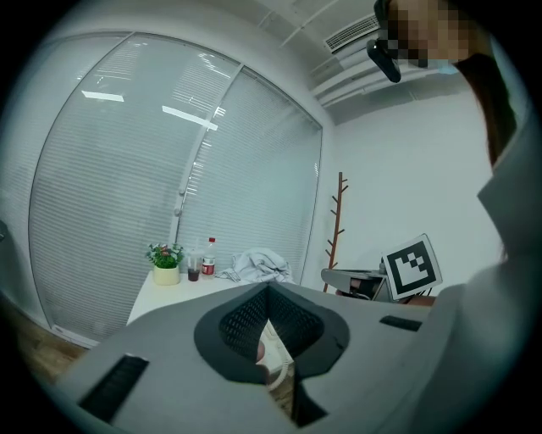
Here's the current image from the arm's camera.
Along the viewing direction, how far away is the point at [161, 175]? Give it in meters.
~0.525 m
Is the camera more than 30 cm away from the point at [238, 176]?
Yes
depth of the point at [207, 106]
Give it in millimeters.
~613 mm
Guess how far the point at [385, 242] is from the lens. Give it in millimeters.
~858 mm
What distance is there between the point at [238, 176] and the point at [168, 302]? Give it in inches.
~29.0 in
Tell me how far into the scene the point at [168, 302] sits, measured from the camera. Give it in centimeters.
~33.7 cm
